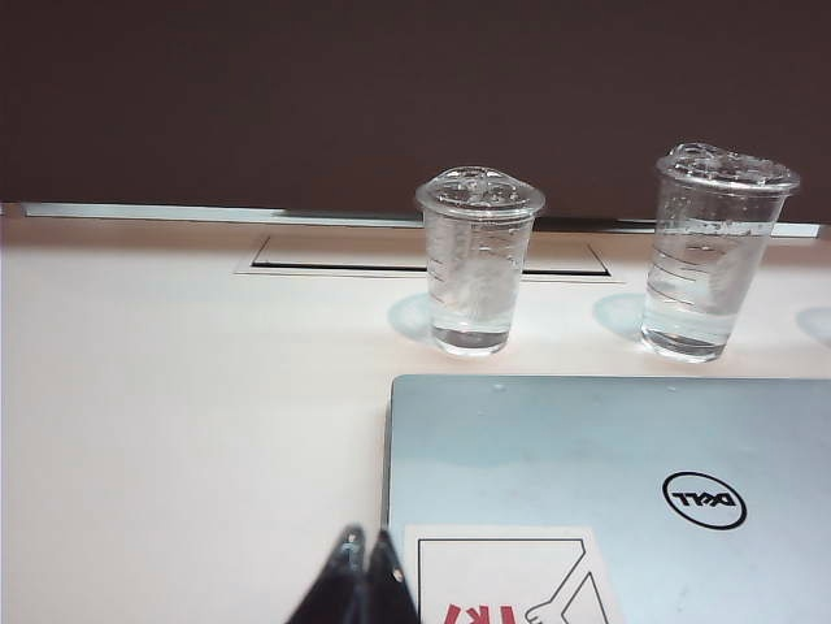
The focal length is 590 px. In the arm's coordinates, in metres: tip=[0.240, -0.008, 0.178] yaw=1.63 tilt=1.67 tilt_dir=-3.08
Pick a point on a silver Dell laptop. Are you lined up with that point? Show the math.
Silver Dell laptop: pixel (696, 480)
Spot straight below the gripper: below the picture
Offset right in the picture ≈ 0.155 m
Offset up in the picture ≈ 0.186 m
Picture right, in the arm's axes = (cos(yaw), sin(yaw)) = (cos(1.63), sin(1.63)) = (-0.059, 0.998)
Picture up, in the arm's axes = (-sin(yaw), cos(yaw)) = (-0.998, -0.059)
Move = offset right * picture right + offset up * picture up = 0.155 * (-0.059, 0.998) + 0.186 * (-0.998, -0.059) = (-0.195, 0.144) m
Target = tip + move = (0.240, -0.008) + (-0.195, 0.144) = (0.045, 0.136) m
Length of the move = sqrt((-0.195)^2 + 0.144^2) = 0.242 m
Lined up (within 0.02 m)? 0.242 >= 0.02, so no
